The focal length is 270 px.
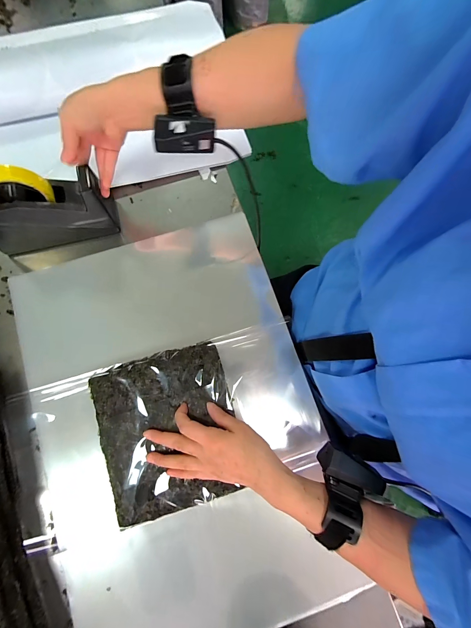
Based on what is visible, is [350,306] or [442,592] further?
[350,306]

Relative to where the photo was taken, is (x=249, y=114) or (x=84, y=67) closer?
(x=249, y=114)

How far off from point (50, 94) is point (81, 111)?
283 mm

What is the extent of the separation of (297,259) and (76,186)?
89.5 cm

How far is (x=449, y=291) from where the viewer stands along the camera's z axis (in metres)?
0.21

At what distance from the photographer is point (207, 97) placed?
12.22 inches

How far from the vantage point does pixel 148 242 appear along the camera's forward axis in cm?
47.8

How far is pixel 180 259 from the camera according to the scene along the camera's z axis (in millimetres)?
534

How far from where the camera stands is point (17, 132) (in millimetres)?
498

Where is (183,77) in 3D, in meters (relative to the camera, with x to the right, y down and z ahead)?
(-0.058, -0.250, 0.301)

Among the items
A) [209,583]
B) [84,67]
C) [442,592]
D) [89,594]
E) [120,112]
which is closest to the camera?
[442,592]

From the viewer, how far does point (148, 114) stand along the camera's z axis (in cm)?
32.8

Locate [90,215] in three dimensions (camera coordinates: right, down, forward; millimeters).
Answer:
(-233, -155, 426)

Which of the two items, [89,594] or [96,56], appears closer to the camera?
[89,594]

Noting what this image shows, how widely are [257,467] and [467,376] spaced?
20.8 centimetres

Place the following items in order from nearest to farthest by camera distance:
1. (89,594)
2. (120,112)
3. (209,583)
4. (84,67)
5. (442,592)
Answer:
1. (442,592)
2. (120,112)
3. (89,594)
4. (209,583)
5. (84,67)

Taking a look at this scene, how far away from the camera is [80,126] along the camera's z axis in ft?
1.06

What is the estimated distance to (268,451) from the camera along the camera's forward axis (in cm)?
31.7

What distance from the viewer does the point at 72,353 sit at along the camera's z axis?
0.42 meters

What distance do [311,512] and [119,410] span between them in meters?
0.26

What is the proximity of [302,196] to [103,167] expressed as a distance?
0.99 meters

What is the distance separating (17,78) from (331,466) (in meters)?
0.78

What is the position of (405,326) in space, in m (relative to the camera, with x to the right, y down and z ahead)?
(0.137, 0.012, 0.238)
